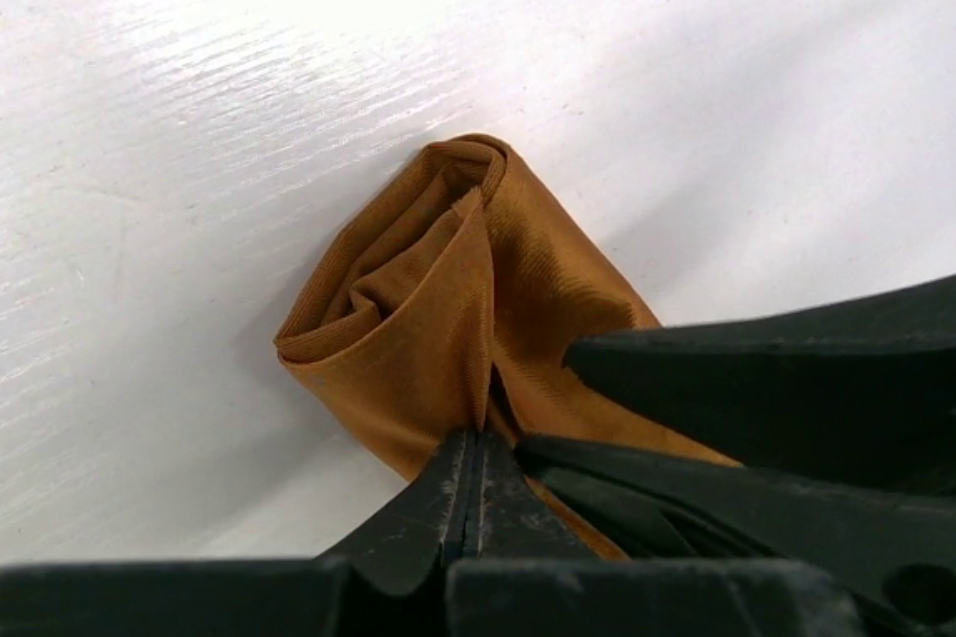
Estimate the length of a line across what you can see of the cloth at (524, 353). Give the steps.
True size ≈ 7.8 cm
Edge pixels: (404, 474), (612, 266)
Size in the image = √((612 - 404)² + (474 - 266)²) = 294 px
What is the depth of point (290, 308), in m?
0.157
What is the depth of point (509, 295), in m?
0.166
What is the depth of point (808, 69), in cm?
23.7
